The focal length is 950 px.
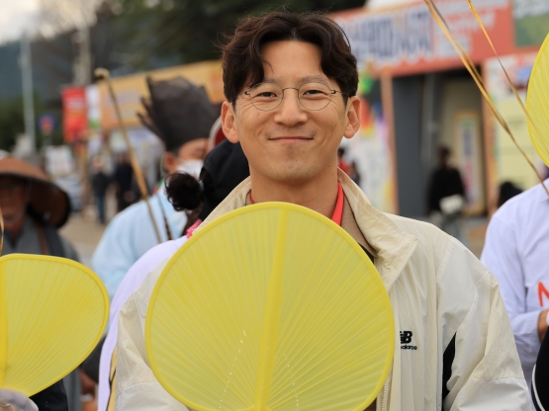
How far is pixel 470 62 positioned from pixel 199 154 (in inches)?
96.5

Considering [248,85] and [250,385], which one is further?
[248,85]

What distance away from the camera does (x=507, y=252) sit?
3.52 metres

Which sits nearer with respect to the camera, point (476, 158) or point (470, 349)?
point (470, 349)

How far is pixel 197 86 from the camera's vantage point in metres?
5.20

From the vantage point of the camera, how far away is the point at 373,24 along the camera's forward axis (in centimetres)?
1708

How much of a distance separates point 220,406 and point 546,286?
6.63ft

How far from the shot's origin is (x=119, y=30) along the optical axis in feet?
145

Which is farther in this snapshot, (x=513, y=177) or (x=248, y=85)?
(x=513, y=177)

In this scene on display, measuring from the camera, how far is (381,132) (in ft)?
57.1

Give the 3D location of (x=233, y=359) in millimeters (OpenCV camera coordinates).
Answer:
(-74, 279, 1718)

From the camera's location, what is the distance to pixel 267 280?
1.71 m

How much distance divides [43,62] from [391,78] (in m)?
43.7

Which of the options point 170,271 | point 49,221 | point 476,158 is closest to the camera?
point 170,271

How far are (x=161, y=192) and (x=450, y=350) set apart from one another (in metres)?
2.88

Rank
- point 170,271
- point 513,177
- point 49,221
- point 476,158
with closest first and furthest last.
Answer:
point 170,271
point 49,221
point 513,177
point 476,158

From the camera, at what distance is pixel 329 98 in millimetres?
2082

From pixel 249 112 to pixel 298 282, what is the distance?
1.68 feet

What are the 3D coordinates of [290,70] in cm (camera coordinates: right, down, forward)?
(3, -29, 208)

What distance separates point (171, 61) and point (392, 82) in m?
24.3

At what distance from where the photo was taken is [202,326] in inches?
68.2

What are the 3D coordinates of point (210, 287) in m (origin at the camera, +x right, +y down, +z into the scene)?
(-0.12, 0.15, 1.72)

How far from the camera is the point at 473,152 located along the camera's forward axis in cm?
1716
